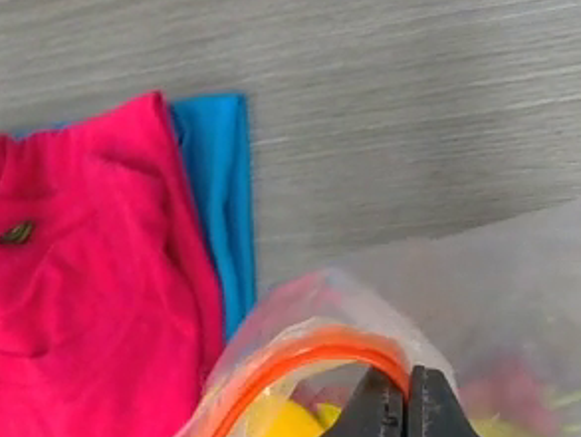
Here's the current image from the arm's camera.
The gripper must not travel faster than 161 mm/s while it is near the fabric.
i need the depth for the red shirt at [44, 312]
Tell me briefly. It's about 45.2 cm away.
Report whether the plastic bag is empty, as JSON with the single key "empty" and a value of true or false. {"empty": false}
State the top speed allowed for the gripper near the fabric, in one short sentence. The gripper may travel at up to 161 mm/s near the fabric.
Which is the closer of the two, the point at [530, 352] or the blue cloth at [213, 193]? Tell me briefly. The point at [530, 352] sits closer.
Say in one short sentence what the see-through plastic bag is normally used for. It is normally used for holding and carrying things.
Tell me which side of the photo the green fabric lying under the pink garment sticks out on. The fabric is blue, not green; left side.
